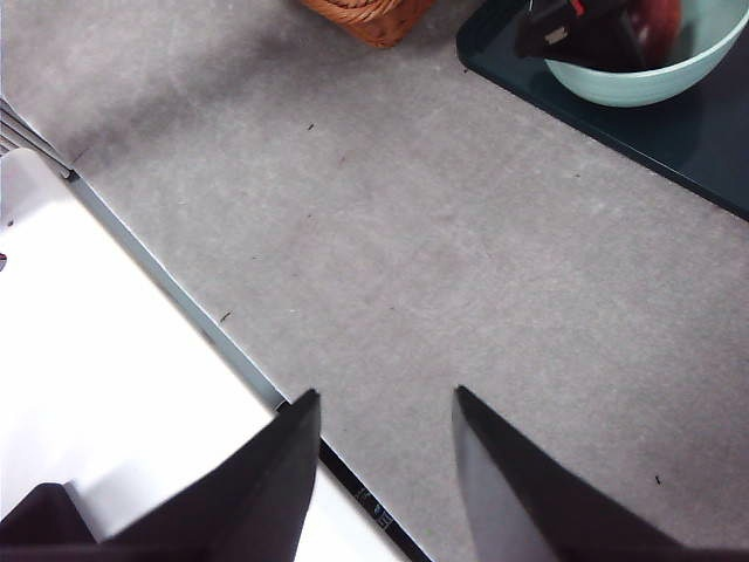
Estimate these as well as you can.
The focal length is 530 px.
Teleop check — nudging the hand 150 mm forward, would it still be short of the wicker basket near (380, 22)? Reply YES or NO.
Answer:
YES
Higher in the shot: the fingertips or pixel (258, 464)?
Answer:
The fingertips are higher in the shot.
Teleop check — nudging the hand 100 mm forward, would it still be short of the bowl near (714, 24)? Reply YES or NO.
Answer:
YES
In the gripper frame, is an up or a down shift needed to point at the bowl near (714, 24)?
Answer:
Move up.
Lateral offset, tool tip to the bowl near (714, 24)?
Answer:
195 mm right, approximately.
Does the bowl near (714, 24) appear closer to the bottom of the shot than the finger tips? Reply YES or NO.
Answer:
NO.
